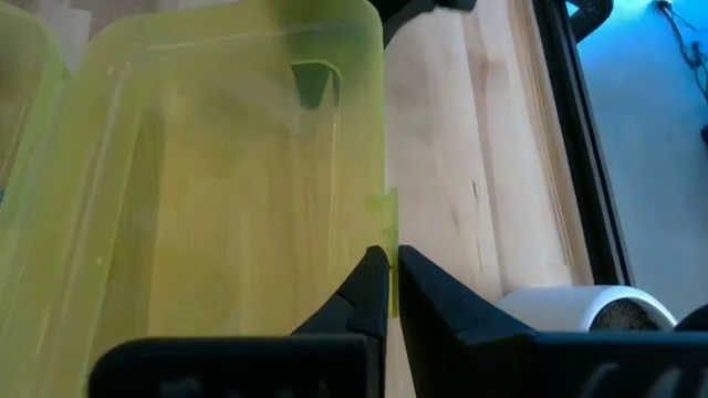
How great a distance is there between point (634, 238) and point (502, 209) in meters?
1.929

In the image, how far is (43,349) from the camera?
0.157m

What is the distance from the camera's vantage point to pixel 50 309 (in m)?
0.161

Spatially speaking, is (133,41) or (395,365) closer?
(133,41)

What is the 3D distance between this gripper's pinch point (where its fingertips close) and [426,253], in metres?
0.145

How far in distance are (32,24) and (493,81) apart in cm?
32.9

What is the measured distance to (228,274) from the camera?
198 mm

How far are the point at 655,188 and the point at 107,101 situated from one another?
247.4cm

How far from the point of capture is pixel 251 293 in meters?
0.199

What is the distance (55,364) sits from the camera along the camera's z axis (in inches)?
6.17

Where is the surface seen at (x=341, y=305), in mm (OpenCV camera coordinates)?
(-4, 20, 68)

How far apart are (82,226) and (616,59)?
9.171 ft

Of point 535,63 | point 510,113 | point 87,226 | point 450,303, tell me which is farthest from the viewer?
point 535,63

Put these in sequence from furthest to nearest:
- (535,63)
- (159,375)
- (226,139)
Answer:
(535,63) → (226,139) → (159,375)

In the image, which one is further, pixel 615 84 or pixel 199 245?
pixel 615 84

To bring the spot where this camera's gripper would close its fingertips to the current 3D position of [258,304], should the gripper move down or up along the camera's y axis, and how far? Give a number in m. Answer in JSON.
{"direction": "down", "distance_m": 0.040}

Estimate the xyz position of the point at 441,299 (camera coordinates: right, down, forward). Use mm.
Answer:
(16, 20, 71)

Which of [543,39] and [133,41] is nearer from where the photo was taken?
[133,41]

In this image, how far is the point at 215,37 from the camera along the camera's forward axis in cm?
18.8

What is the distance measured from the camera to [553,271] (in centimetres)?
28.6

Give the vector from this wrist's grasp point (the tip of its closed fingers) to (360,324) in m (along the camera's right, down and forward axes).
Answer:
(-0.010, 0.003, -0.048)

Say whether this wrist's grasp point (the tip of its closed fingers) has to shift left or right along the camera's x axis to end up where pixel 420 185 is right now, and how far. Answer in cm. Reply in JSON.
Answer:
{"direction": "right", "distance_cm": 3.4}

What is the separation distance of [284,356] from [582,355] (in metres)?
0.029

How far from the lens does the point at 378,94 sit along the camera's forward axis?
172 mm

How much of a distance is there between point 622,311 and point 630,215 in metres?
1.992

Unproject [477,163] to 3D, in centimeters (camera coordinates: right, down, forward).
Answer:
(9.5, -3.0, 28.9)

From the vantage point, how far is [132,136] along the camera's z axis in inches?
7.53
